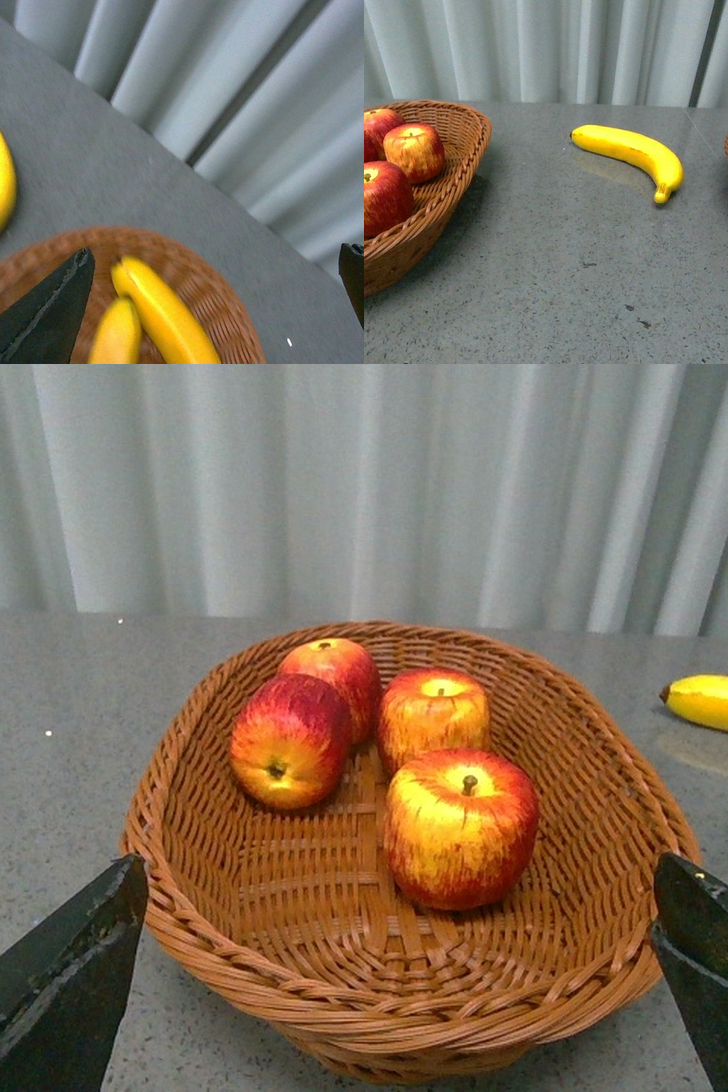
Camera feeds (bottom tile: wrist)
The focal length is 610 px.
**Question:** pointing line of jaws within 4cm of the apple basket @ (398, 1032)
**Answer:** No

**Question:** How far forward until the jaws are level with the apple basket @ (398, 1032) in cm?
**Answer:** 2.6

